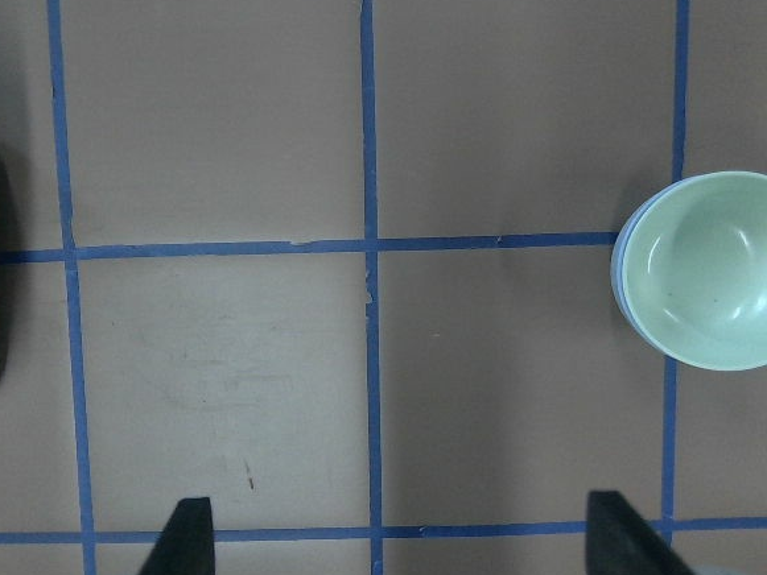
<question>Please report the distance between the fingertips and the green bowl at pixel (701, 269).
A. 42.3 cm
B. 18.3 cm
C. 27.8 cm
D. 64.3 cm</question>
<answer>A</answer>
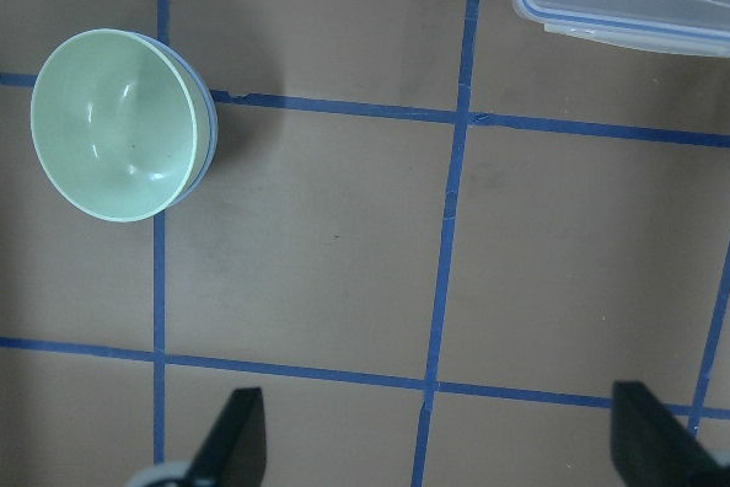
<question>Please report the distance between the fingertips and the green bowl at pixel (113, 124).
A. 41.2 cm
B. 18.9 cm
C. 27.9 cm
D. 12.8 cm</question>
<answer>A</answer>
